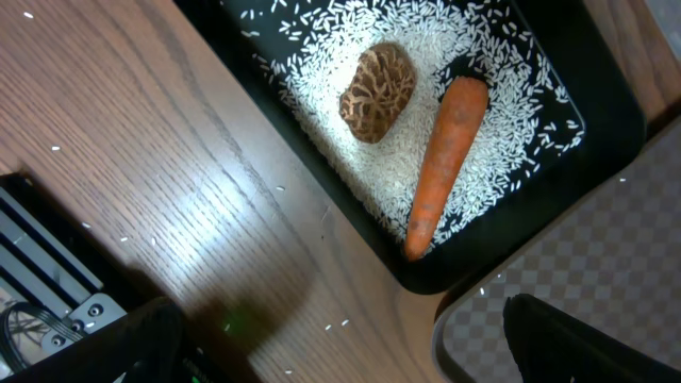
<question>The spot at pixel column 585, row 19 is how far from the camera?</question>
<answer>Approx. 204 millimeters</answer>
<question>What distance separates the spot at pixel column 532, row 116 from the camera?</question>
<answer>Approx. 250 millimeters</answer>
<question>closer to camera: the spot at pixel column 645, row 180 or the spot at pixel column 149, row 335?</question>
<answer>The spot at pixel column 149, row 335</answer>
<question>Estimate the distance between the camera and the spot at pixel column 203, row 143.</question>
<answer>Approx. 252 millimeters</answer>
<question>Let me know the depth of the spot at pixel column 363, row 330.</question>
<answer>Approx. 290 millimeters</answer>
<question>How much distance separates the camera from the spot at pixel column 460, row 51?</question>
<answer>Approx. 240 millimeters</answer>
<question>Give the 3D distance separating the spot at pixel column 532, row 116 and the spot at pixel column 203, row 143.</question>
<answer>Approx. 241 millimeters</answer>
